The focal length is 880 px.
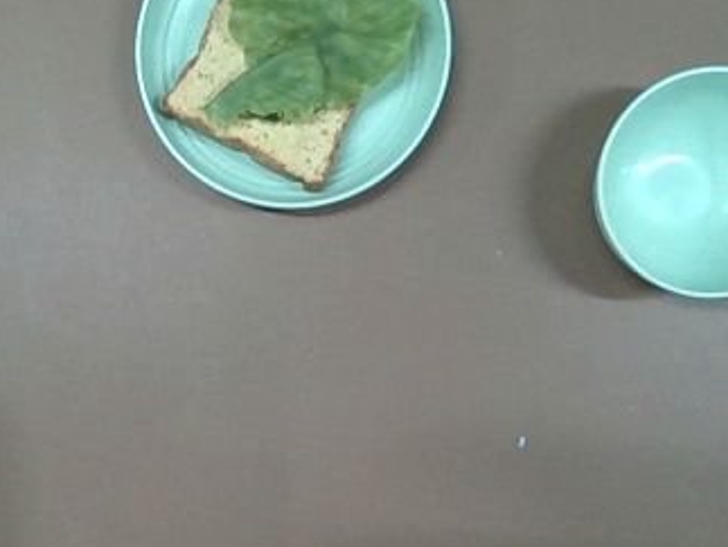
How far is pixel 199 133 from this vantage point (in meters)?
0.577

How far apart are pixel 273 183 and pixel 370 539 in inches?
9.64

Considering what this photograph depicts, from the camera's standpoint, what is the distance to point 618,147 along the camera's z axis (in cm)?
57.8

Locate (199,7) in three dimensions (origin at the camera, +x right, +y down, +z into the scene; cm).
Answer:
(-10.9, -17.2, 58.5)

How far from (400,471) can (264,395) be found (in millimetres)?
104

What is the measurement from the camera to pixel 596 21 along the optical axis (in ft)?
2.003

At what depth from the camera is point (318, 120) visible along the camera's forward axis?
1.880ft

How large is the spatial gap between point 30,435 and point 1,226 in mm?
144

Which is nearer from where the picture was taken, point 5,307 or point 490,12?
point 5,307

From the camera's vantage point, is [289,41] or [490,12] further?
[490,12]

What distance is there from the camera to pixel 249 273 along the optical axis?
583 millimetres

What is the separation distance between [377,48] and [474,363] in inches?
8.29

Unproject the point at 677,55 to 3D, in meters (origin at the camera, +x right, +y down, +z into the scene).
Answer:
(0.197, -0.137, 0.612)

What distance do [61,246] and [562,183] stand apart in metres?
0.333

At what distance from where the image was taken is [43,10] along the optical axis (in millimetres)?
586

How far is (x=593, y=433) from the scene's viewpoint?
0.591 meters

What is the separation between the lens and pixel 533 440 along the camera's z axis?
0.588 m

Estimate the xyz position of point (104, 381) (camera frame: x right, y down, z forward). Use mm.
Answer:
(-175, 72, 571)

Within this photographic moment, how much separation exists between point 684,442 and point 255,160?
1.104 feet

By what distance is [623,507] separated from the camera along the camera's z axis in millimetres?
589
